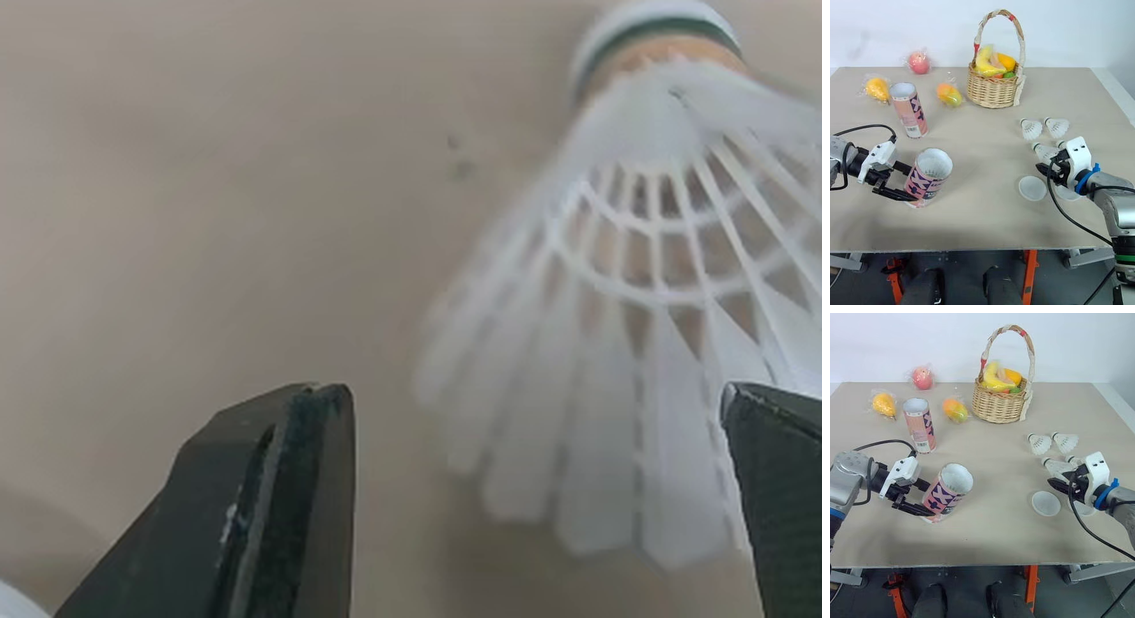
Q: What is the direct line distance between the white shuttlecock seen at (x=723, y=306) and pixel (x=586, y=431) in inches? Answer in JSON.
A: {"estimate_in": 1.1}
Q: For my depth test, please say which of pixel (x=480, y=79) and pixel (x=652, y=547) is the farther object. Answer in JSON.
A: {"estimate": "pixel (x=480, y=79)"}
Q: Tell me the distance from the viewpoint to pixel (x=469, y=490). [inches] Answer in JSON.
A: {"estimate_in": 4.1}
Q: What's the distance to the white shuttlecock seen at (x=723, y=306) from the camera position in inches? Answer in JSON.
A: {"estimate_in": 4.7}
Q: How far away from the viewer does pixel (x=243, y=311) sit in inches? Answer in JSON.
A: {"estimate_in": 4.5}
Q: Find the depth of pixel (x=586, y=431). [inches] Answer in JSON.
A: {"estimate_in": 4.3}
